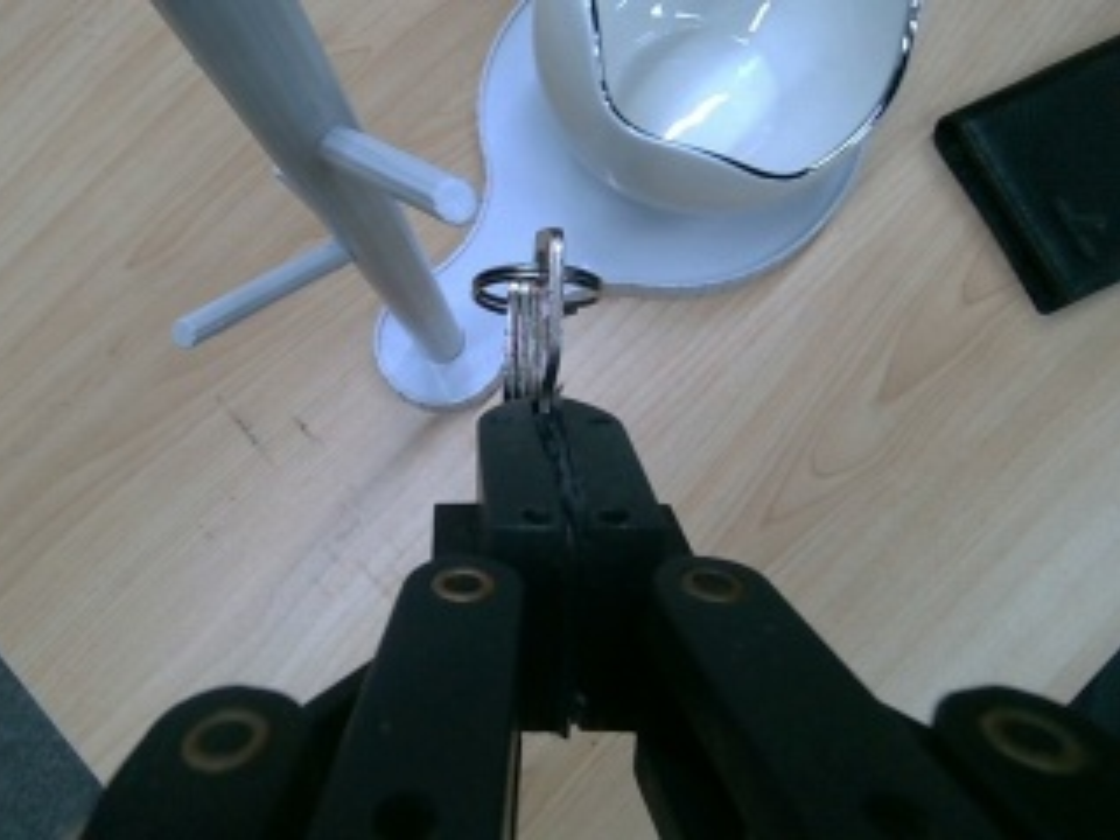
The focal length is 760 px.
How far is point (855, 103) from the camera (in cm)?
27.6
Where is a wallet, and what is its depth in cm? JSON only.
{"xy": [1076, 152], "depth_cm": 30.9}
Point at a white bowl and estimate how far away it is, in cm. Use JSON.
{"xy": [715, 96], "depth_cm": 32.7}
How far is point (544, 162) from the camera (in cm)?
33.3
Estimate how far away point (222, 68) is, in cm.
12.1
